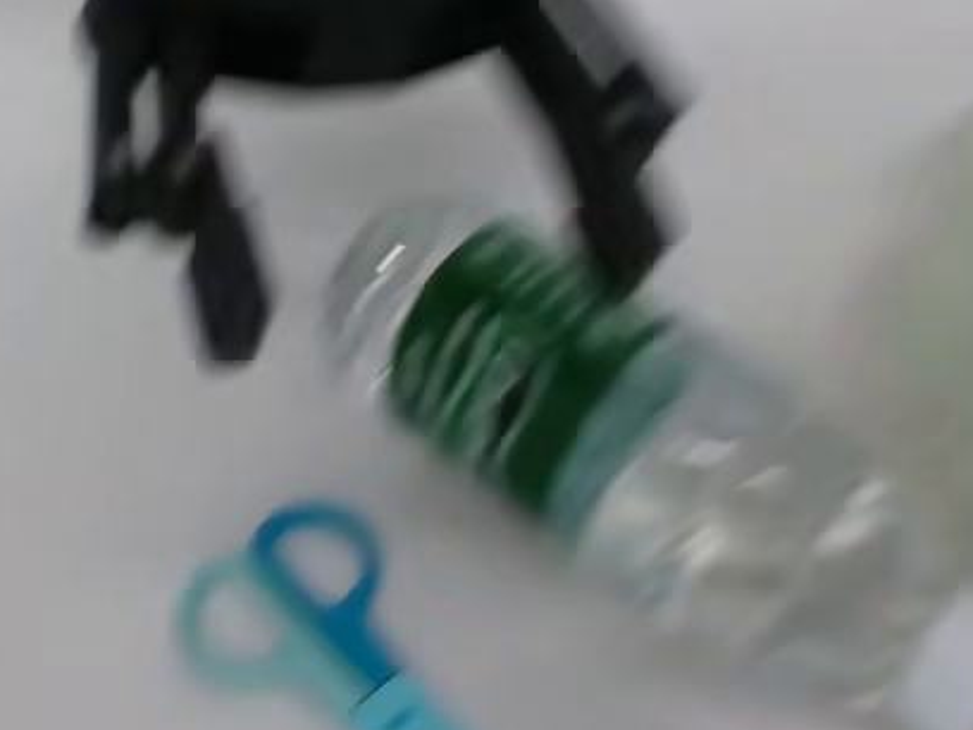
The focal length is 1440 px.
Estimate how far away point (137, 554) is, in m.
0.37
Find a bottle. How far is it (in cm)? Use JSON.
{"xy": [733, 514], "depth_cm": 31.0}
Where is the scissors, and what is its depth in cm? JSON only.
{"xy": [330, 657], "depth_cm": 33.8}
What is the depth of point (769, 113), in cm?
45.7
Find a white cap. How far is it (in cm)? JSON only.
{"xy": [964, 669], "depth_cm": 28.8}
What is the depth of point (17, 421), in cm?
40.4
